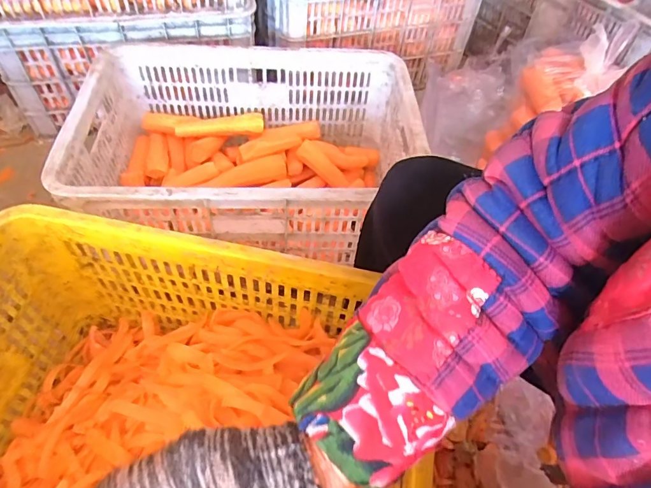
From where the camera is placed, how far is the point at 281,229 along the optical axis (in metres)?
0.679

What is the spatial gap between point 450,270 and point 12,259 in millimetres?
540

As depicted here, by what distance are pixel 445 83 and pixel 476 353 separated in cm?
94.9

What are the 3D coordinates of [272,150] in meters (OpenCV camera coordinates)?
(-0.103, -0.182, 0.870)

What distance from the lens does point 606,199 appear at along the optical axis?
21.9cm

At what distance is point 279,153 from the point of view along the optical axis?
88.5 cm

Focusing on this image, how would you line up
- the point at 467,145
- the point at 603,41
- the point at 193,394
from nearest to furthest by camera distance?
1. the point at 193,394
2. the point at 603,41
3. the point at 467,145

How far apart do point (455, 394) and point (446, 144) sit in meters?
0.723

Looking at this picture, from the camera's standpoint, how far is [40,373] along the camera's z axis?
2.117 feet

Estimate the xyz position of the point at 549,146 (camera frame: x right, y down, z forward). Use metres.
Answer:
(0.122, -0.053, 0.245)

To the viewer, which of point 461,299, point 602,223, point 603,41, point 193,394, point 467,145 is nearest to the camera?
point 602,223

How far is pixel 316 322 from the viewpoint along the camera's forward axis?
1.927ft

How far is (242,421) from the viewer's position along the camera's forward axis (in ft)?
1.487

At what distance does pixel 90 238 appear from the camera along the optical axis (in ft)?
1.774

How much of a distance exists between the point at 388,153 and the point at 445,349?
0.638 meters

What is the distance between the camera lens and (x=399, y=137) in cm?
77.1

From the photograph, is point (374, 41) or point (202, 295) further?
point (374, 41)

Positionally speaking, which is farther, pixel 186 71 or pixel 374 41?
pixel 374 41

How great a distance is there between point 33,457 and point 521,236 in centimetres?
62.6

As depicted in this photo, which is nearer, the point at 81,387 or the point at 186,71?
the point at 81,387

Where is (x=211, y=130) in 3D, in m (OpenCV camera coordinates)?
(-0.219, -0.217, 0.863)

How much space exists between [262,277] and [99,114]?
0.446 meters

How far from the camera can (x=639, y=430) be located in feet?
0.653
